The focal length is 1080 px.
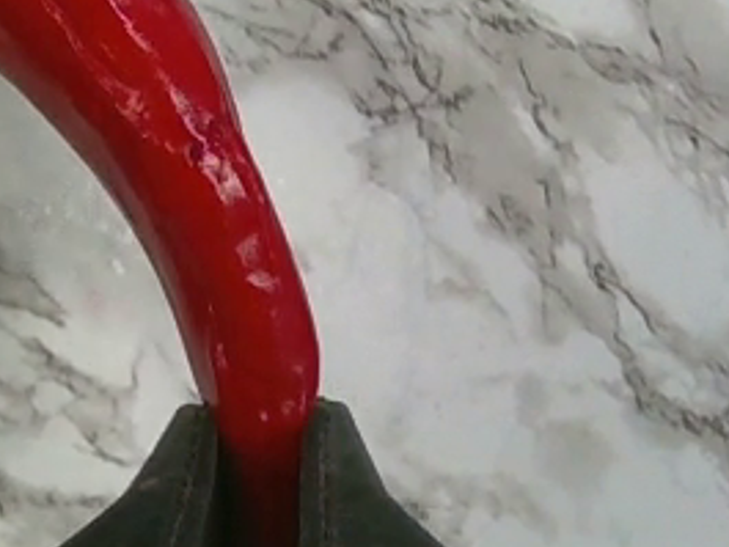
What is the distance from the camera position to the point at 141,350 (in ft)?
0.98

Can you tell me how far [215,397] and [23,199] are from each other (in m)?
0.18

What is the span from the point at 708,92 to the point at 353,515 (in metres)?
0.30

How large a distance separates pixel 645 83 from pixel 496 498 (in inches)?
5.57

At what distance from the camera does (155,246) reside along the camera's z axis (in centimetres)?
12.6

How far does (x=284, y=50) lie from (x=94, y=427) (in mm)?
120

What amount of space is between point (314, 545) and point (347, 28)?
244mm

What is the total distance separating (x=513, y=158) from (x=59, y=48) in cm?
23.6

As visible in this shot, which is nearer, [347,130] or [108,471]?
[108,471]

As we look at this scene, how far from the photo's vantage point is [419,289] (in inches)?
12.90

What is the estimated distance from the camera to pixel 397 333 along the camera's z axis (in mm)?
325

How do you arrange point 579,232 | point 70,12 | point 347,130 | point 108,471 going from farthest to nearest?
point 579,232
point 347,130
point 108,471
point 70,12

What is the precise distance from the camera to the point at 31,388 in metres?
0.29

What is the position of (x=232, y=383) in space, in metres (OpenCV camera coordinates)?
(-0.016, 0.013, 0.127)

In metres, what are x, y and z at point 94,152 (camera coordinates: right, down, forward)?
(-0.031, -0.014, 0.123)

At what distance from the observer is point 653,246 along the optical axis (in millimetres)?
356

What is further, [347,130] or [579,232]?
[579,232]

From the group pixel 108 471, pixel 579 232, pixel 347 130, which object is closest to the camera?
pixel 108 471

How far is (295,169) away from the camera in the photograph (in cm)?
31.3

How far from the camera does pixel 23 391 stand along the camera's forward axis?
0.29m

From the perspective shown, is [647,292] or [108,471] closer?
[108,471]

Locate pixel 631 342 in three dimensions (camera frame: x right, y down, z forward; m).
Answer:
(0.086, 0.022, 0.354)

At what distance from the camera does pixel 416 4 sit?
32.6cm
